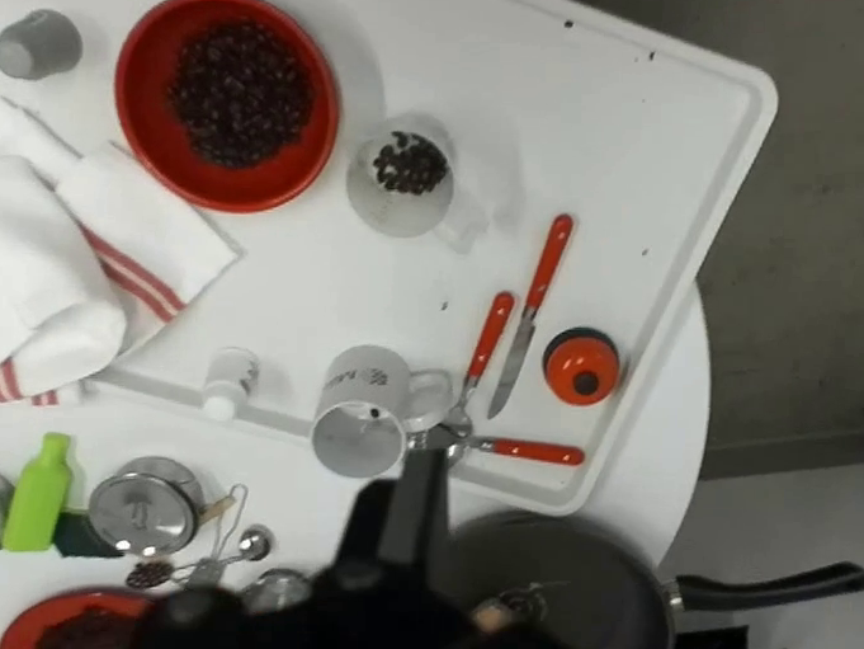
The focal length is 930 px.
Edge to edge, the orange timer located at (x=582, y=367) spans seven centimetres.
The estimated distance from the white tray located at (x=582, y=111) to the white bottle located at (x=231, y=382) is thirty-eight centimetres.
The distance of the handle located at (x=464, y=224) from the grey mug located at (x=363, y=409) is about eighteen centimetres.
